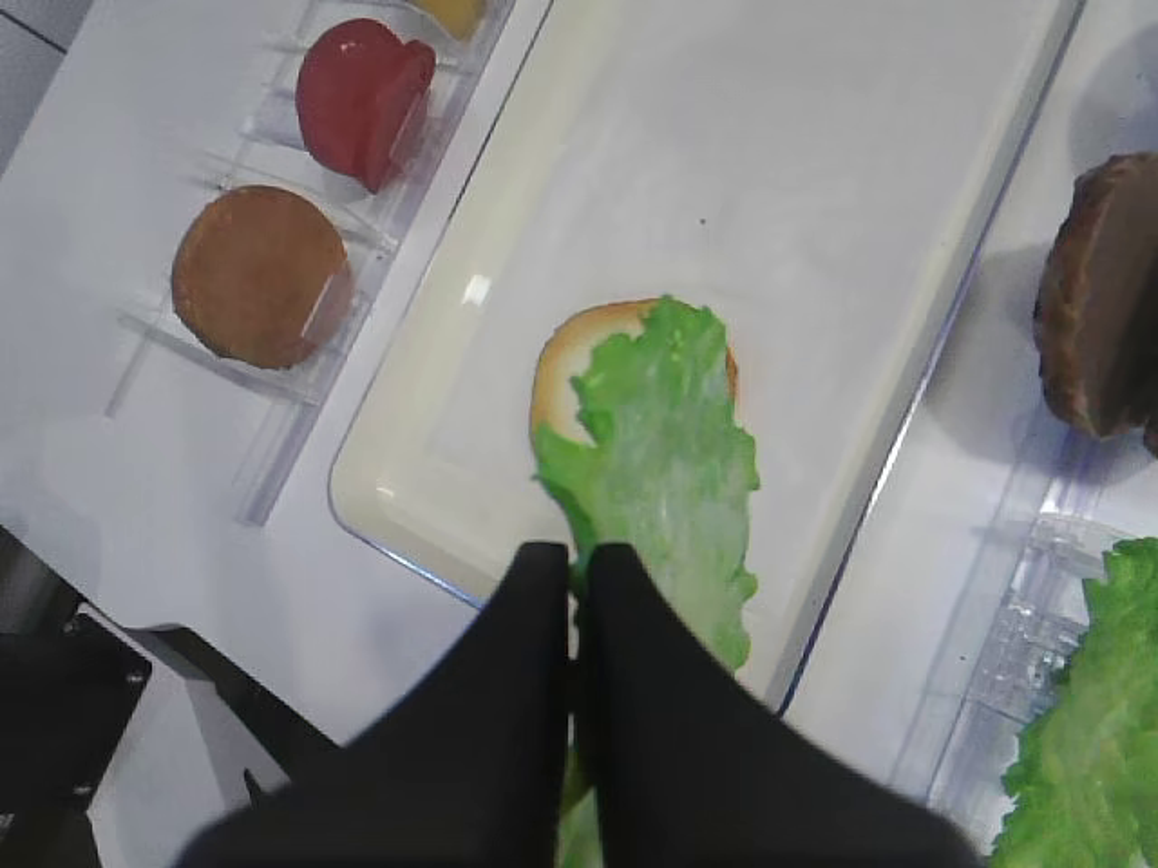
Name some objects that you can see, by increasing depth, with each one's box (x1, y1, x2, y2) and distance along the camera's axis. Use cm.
1. bread slice: [1033, 154, 1158, 450], 25.1 cm
2. white tray: [331, 0, 1077, 703], 38.7 cm
3. bread slice: [530, 298, 738, 443], 40.4 cm
4. brown patty: [172, 186, 353, 369], 45.4 cm
5. red tomato slice: [295, 18, 405, 175], 46.0 cm

